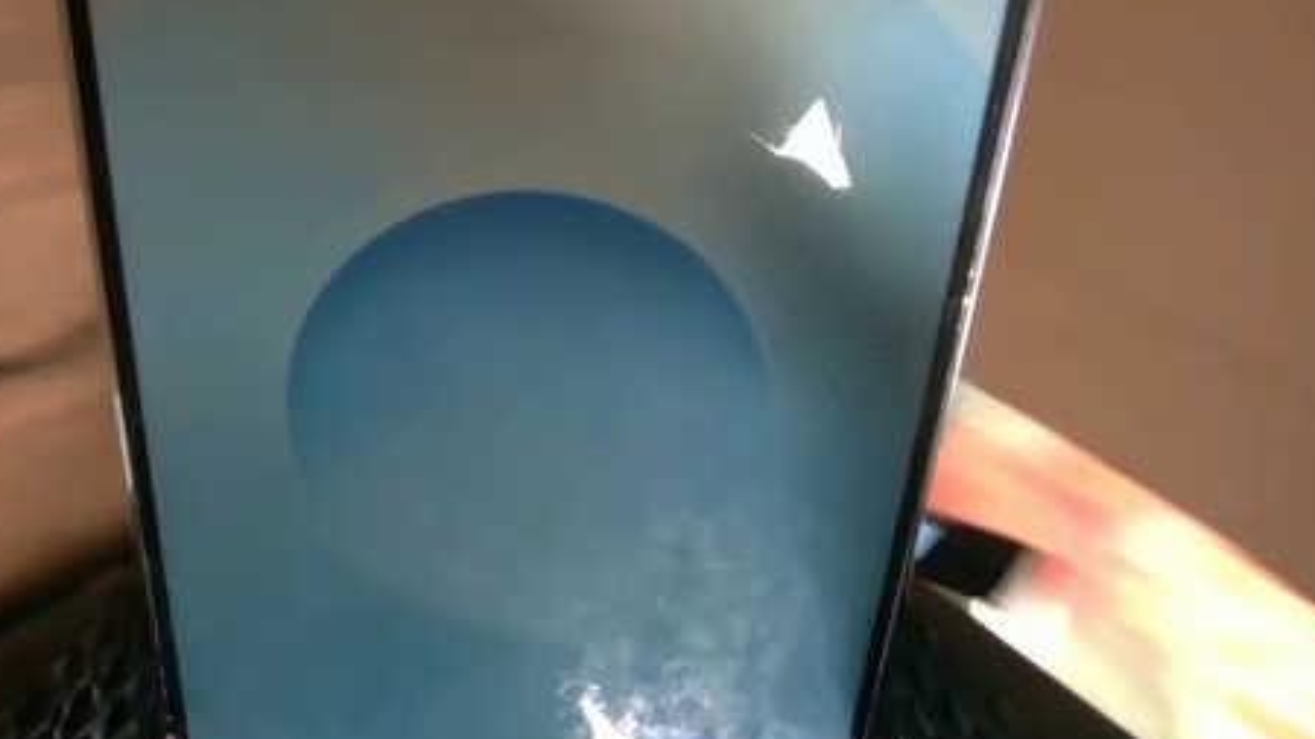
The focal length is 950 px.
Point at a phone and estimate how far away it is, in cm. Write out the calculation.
Location: (547, 86)
Opposite edges: (109, 309), (965, 309)
Span in pixels = 965 - 109 = 856 px
Actual span ≈ 7.1 cm
Distance from the camera = focal length * actual span / span in pixels = 950 * 7.1 / 856 = 7.9 cm
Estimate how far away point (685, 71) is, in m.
0.071
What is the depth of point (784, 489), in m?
0.083
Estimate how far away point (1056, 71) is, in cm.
71.4
